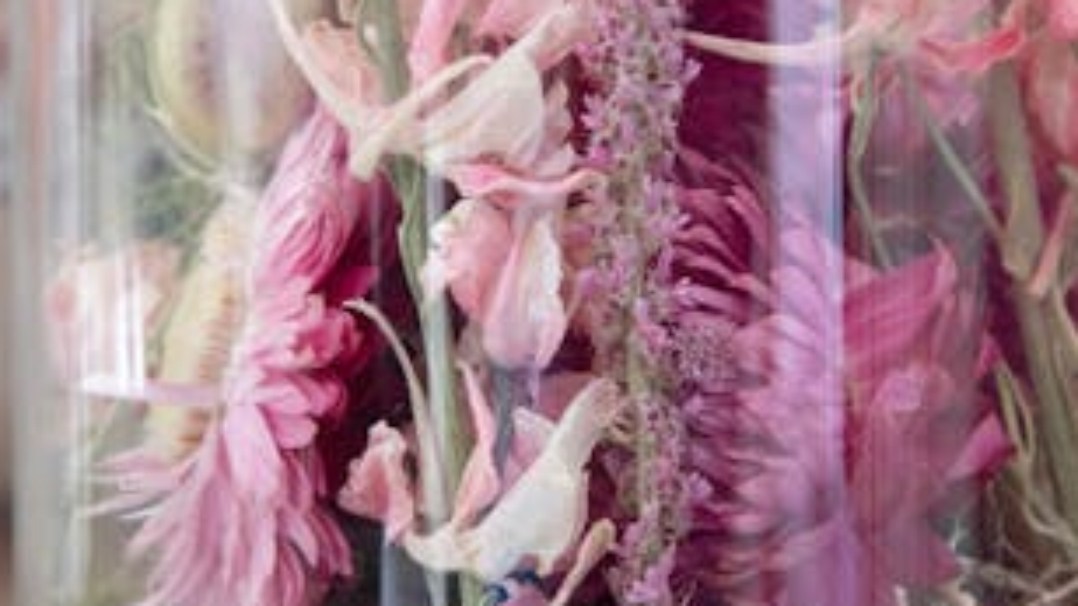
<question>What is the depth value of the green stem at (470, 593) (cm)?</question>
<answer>Its depth is about 64.2cm.</answer>
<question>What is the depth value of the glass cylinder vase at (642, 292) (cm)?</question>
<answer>Its depth is about 63.8cm.</answer>
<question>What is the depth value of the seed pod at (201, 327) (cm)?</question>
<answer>Its depth is about 66.0cm.</answer>
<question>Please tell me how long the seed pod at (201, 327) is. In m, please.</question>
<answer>I'd guess 0.032m.</answer>
